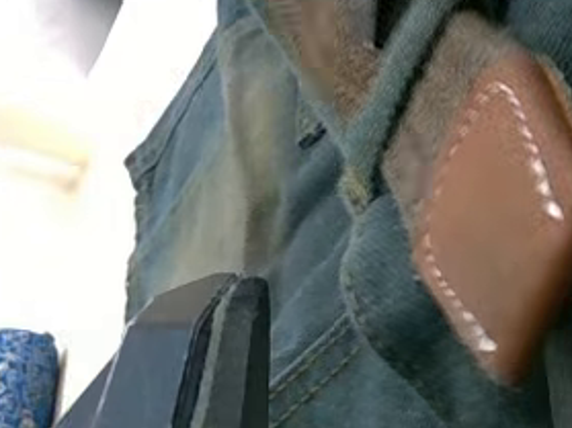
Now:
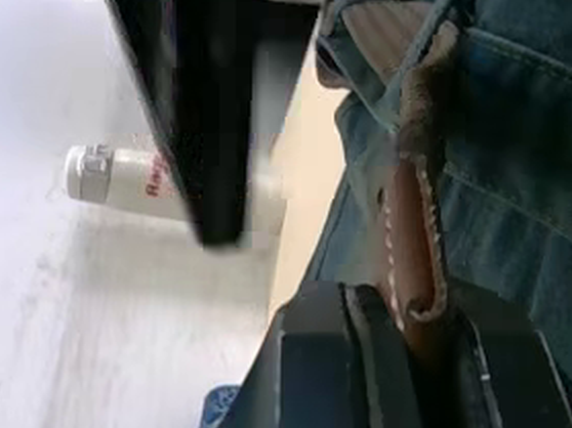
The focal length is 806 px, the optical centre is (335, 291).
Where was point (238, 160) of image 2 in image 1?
moved
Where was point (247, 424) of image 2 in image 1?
on the gripper
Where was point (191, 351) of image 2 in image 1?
out of view
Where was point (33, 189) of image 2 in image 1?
out of view
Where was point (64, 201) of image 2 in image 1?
out of view
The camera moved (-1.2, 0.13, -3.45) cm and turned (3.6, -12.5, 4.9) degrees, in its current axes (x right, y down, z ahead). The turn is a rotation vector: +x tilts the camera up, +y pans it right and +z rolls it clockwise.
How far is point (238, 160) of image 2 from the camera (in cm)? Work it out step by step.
Same point in image 1: it moved, so can't triangulate
Depth by eye ~ 11.4 cm
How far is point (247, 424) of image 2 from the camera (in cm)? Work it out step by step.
Same point in image 1: it moves with the camera, so can't triangulate
Depth by eye ~ 6.8 cm
